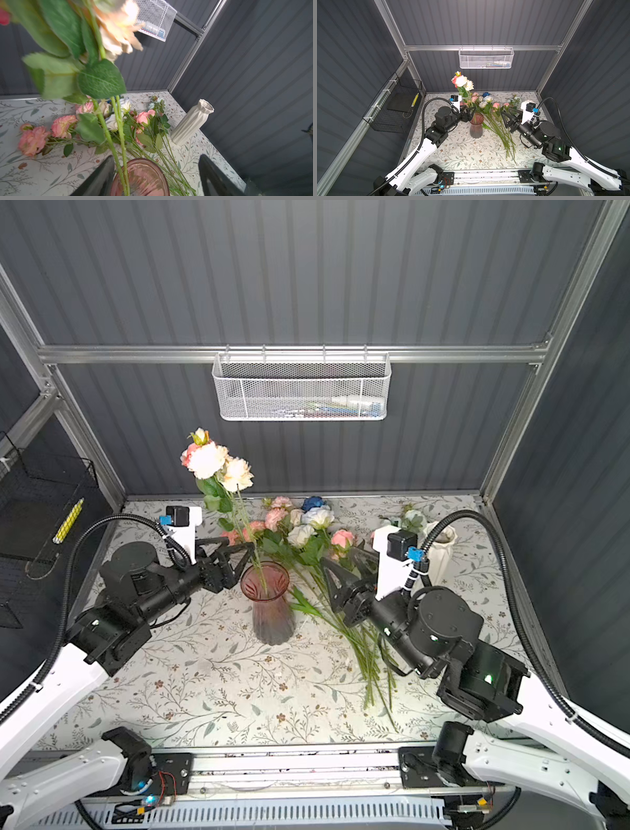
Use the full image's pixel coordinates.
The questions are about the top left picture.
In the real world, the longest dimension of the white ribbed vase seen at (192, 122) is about 246mm.
